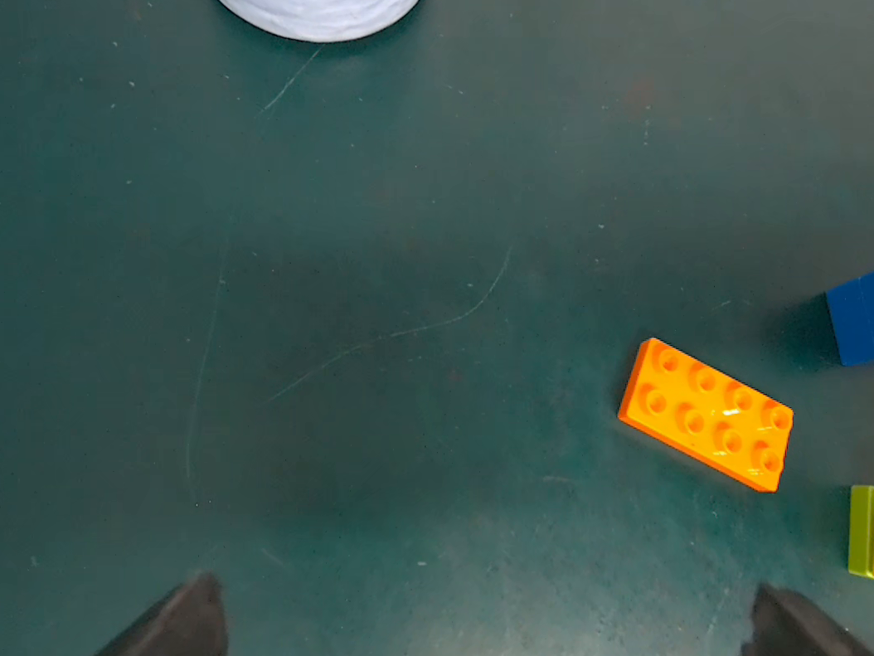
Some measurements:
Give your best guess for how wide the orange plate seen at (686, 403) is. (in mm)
Approx. 32 mm

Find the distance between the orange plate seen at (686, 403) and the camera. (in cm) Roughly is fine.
Approx. 21 cm

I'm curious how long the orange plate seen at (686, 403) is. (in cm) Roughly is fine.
Approx. 6 cm

